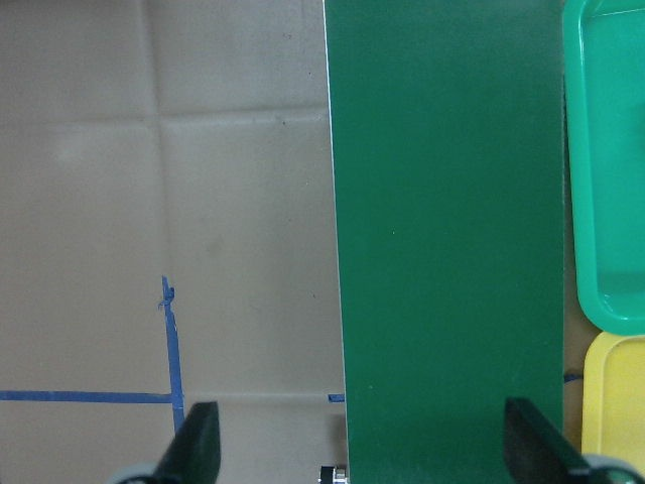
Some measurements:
Operator: Check the distance from my fingertips to the yellow tray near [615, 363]. I need it in cm. Roughly is fine. Leave out the unit.
Robot: 31
